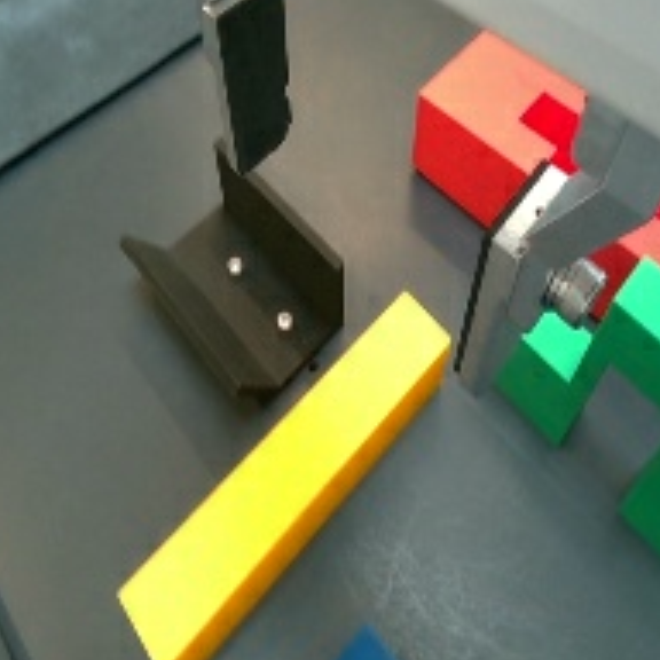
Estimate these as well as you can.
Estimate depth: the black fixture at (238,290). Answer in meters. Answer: around 0.365m
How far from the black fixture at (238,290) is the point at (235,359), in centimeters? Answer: around 5.7cm
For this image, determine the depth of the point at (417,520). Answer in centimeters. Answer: around 30.0cm
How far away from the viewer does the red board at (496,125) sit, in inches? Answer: around 14.4in
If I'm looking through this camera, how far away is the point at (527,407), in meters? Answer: around 0.322m
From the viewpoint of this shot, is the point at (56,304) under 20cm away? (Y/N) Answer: N
